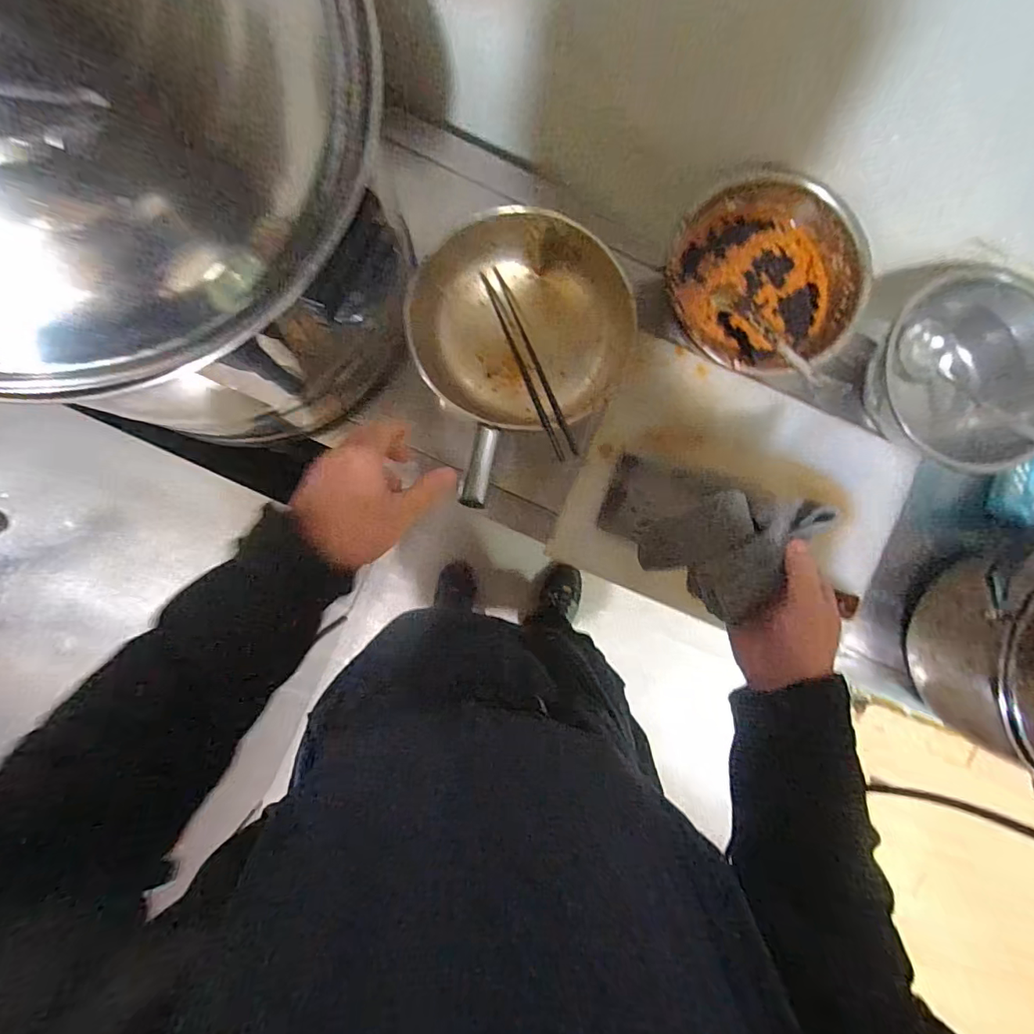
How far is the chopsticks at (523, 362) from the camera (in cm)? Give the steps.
Edges: (488, 269), (568, 454)
Physical size: about 22.5 cm
Size in pixels = sqrt((568 - 488)^2 + (454 - 269)^2) = 202 px
Focal length: about 500 px
Distance = focal length * physical size / size in pixels = 500 * 22.5 / 202 = 55.7 cm
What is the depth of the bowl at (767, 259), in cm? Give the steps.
Edges: (663, 271), (871, 271)
Physical size: about 22.7 cm
Size in pixels = 871 - 663 = 208 px
Distance = focal length * physical size / size in pixels = 500 * 22.7 / 208 = 54.6 cm
